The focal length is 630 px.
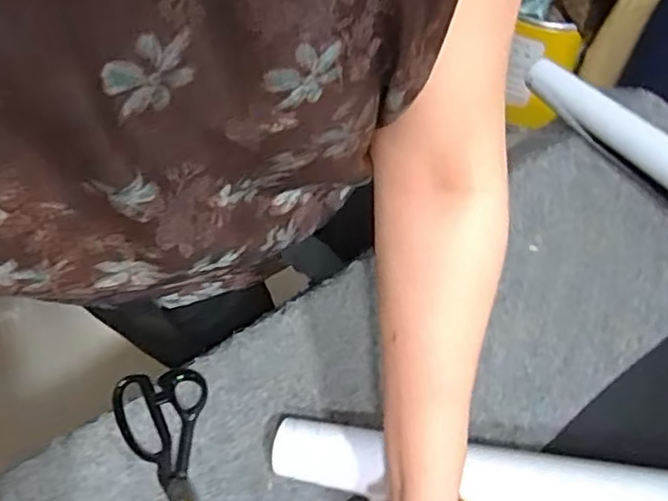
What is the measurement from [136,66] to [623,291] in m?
0.576

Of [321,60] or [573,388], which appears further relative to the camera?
[573,388]

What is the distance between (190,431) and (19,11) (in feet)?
1.533

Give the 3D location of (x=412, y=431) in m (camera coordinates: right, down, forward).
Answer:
(0.052, 0.118, 0.407)

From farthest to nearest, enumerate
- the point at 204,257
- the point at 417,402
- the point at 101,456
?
the point at 101,456 > the point at 417,402 > the point at 204,257

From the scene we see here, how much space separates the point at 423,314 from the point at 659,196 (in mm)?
471

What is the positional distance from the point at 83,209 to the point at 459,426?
265mm

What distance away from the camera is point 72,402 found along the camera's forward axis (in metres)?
1.354

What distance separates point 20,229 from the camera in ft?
0.892

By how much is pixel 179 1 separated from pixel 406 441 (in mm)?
303

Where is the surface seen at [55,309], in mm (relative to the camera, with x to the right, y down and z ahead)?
(-599, 129, 1410)

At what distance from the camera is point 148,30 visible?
0.218m

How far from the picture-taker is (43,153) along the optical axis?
0.243 metres

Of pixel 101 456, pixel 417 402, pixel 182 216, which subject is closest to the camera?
pixel 182 216

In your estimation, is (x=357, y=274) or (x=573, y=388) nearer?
(x=573, y=388)

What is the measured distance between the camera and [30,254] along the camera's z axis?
28.2cm

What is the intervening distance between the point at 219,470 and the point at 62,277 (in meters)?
0.322

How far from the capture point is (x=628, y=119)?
0.747 m

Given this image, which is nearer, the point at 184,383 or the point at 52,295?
the point at 52,295

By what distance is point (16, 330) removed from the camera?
137.1cm

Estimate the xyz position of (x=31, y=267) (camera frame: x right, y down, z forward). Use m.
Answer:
(-0.133, 0.008, 0.288)

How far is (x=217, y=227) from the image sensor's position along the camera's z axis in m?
0.324

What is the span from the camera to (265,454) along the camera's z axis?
0.578 m
